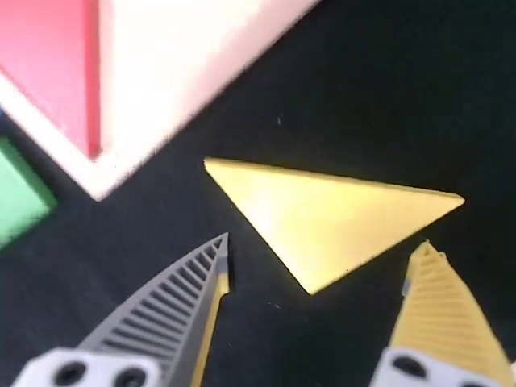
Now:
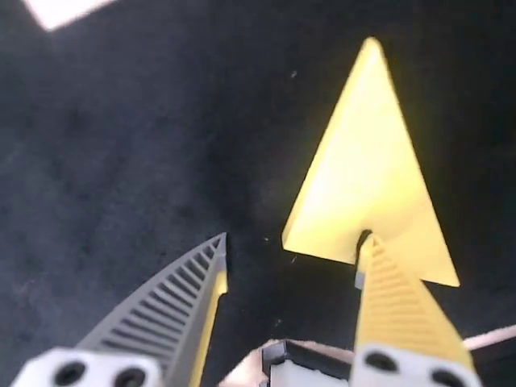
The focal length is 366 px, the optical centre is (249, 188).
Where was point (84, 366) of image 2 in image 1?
on the gripper
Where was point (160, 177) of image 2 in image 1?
hidden
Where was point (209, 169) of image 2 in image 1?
hidden
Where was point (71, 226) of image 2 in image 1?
hidden
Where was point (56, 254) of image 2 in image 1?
hidden
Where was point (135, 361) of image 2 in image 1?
on the gripper
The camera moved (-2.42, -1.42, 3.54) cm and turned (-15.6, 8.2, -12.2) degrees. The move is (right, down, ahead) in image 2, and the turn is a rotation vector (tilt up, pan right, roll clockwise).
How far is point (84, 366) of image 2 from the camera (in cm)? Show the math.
Match in image 1: it moves with the camera, so can't triangulate
Depth ≈ 7.2 cm
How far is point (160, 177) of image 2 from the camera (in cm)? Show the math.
Match in image 1: hidden, so can't triangulate
Depth ≈ 11.8 cm
